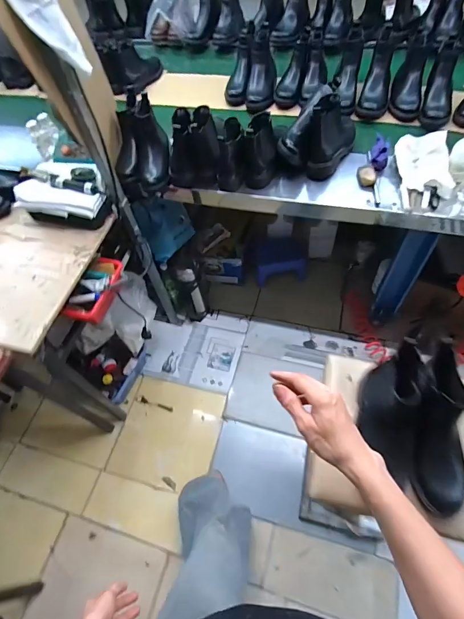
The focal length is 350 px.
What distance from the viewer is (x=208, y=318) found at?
1747 millimetres

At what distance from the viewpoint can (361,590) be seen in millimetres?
1069

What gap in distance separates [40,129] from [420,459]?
1.40m

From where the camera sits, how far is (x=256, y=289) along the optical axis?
1804mm

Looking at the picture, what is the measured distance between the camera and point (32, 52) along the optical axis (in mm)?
722

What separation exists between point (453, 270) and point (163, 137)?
4.059 ft

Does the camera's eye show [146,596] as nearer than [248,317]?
Yes

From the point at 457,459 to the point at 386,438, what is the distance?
0.11m

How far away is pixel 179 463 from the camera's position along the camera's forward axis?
1.38 meters

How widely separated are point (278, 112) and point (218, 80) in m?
0.30

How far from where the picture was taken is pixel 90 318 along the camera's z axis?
3.359 ft

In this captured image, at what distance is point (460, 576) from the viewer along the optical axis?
0.33 m

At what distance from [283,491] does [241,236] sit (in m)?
1.19

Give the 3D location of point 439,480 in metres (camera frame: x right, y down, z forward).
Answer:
(0.346, 0.286, 0.579)

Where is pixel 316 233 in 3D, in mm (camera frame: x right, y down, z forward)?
(425, -382, 1752)

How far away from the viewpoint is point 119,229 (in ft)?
4.09

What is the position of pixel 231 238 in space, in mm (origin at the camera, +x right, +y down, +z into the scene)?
(-1, -353, 1722)

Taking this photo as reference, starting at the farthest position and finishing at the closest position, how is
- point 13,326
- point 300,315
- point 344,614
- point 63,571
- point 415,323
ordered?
1. point 300,315
2. point 415,323
3. point 63,571
4. point 344,614
5. point 13,326

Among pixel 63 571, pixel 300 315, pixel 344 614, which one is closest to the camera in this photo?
pixel 344 614

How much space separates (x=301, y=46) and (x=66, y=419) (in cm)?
173.9

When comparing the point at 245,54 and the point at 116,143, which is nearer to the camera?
the point at 116,143

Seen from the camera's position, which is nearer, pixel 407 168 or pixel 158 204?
pixel 407 168

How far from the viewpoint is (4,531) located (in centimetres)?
150.7
